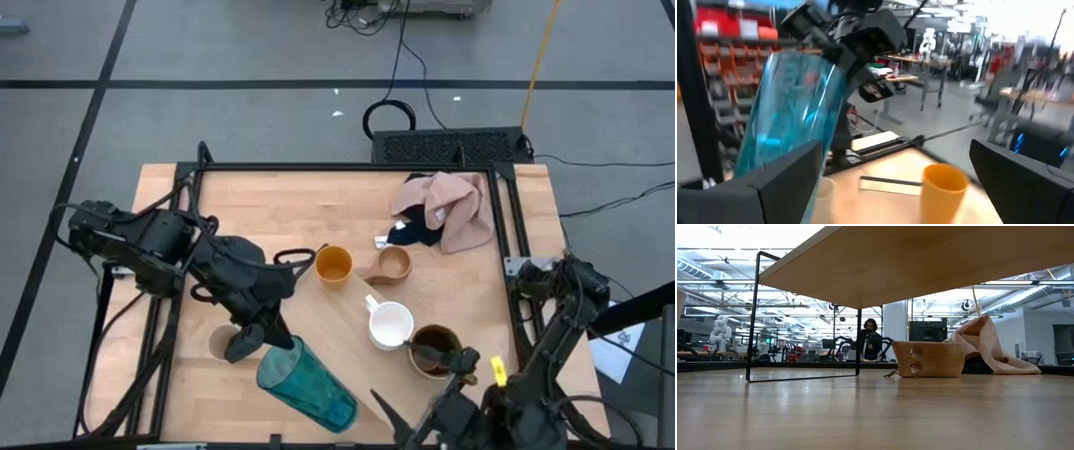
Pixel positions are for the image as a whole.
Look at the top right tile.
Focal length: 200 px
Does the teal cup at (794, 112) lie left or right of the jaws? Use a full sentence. Relative to my fingers, the teal cup at (794, 112) is on my left.
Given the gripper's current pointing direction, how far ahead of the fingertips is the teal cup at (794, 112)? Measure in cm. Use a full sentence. Depth-wise, along the approach, the teal cup at (794, 112) lies in front of the fingers by 7.1 centimetres.
